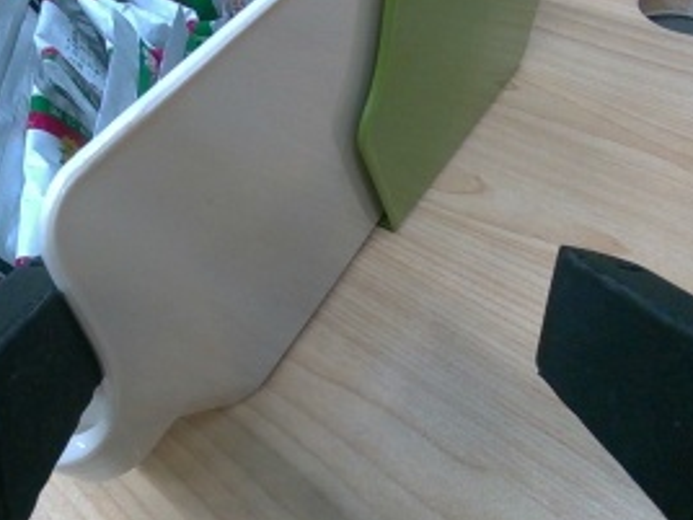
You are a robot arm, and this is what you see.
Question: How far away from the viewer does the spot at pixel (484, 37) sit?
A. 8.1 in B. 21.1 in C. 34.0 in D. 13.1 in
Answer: A

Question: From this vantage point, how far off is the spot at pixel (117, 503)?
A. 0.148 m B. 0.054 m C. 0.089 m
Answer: A

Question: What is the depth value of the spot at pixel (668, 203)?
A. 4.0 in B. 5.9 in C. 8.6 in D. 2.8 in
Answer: C

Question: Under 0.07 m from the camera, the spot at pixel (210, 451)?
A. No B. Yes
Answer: A

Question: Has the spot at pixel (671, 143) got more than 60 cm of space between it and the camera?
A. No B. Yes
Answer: A

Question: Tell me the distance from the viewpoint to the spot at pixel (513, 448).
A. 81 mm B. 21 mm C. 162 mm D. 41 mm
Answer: C

